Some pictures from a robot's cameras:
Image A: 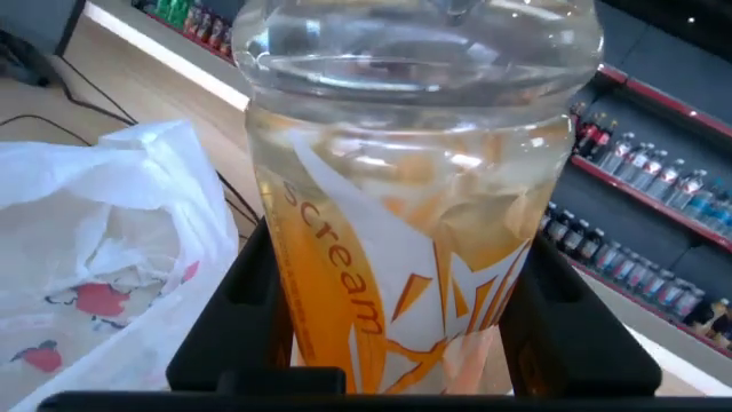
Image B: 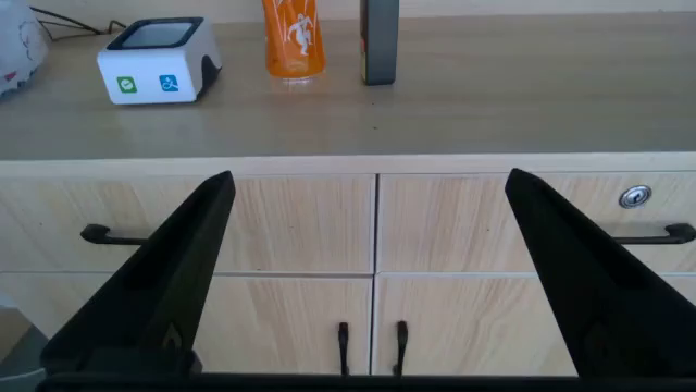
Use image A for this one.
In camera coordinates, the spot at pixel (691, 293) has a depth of 149.5 cm.
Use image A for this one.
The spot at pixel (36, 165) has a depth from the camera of 31.8 cm.
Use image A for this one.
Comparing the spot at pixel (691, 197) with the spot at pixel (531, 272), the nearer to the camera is the spot at pixel (531, 272).
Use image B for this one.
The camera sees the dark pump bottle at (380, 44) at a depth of 38.5 cm.
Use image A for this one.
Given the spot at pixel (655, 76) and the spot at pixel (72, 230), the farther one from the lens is the spot at pixel (655, 76).
